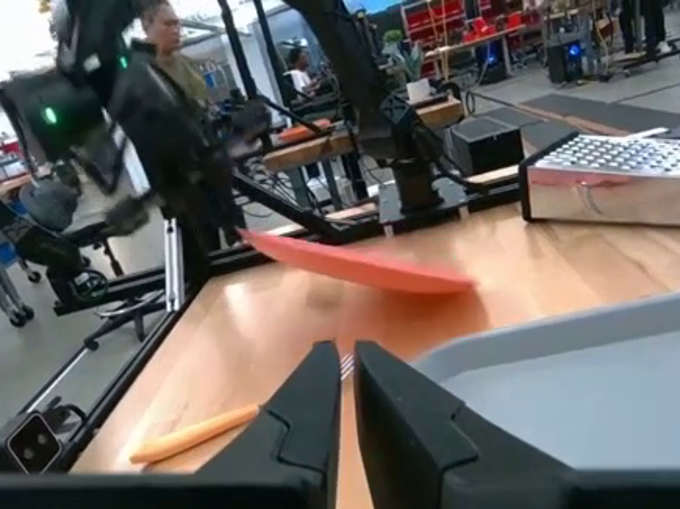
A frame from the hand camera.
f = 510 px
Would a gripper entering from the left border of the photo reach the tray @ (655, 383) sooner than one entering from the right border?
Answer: No.
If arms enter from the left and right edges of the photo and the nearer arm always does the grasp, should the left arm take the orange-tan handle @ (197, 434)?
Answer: Yes.
